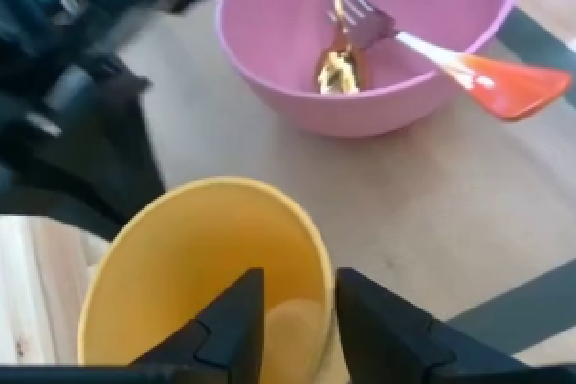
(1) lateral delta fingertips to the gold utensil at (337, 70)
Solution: Right 3.3 centimetres
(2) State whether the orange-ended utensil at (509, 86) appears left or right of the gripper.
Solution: Right
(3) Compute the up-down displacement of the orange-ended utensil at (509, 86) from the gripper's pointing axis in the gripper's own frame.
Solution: Up 5.2 centimetres
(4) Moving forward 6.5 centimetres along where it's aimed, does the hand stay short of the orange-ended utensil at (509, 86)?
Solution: No
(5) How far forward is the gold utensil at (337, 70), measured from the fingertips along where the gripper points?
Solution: 16.6 centimetres
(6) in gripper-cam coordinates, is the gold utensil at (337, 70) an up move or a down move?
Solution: Up
